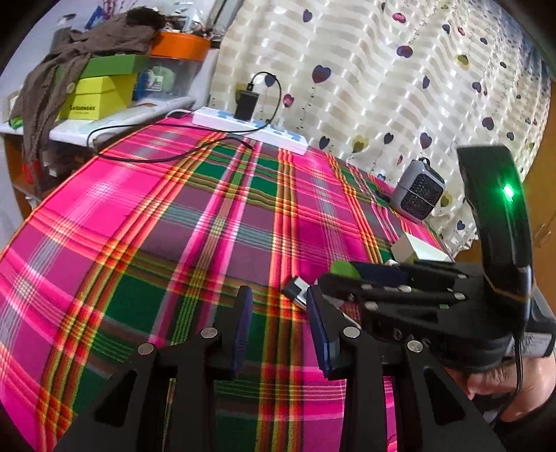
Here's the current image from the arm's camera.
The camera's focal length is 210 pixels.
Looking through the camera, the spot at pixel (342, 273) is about 17.1 cm away.
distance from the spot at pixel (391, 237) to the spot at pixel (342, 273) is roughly 21.3 cm
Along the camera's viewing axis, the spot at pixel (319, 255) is 22.5 cm out.
